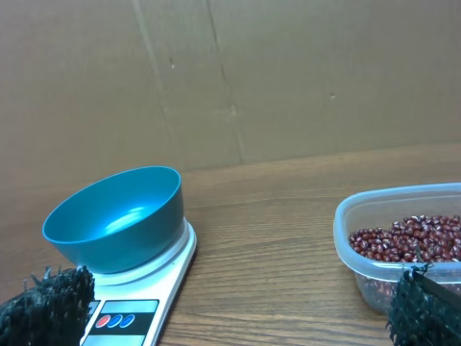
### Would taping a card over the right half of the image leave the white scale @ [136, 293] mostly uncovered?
yes

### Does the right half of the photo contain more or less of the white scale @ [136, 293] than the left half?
less

